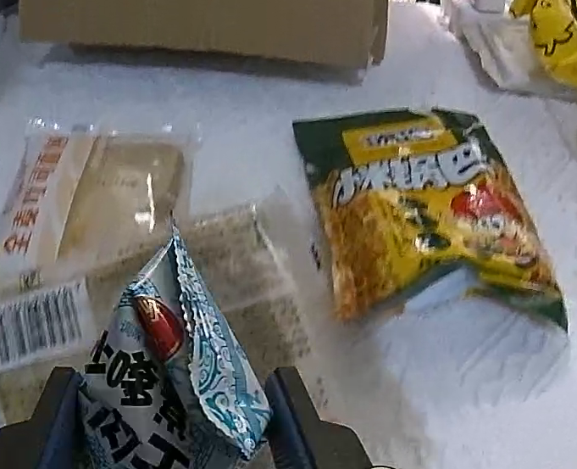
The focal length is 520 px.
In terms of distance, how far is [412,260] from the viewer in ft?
0.672

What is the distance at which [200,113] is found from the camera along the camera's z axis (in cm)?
33.2

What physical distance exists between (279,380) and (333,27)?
0.259 m

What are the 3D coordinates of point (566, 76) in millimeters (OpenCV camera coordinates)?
(186, -100, 296)

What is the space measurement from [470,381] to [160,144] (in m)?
0.193

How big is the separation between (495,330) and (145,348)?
164 millimetres

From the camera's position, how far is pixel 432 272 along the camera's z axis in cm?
20.1

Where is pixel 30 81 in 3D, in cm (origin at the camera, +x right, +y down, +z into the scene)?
(-20.5, -12.7, 37.4)

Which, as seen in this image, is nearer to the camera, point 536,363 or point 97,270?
point 97,270

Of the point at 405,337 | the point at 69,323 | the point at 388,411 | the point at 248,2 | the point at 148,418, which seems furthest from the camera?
the point at 248,2

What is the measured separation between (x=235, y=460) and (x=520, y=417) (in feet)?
0.453

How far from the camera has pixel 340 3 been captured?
11.97 inches

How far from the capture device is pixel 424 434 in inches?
7.07

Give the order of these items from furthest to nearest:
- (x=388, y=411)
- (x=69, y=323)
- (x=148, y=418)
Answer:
1. (x=388, y=411)
2. (x=69, y=323)
3. (x=148, y=418)

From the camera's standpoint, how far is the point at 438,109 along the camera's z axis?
0.318m

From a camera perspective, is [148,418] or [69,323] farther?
[69,323]

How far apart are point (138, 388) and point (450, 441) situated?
5.11 inches

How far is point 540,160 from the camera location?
0.959 feet

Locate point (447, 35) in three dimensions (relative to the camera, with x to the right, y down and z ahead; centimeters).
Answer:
(14.4, -16.9, 41.6)

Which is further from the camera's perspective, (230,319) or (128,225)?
(128,225)

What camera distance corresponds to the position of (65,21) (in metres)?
0.337

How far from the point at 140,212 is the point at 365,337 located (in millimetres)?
115

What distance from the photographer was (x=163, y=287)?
105 millimetres
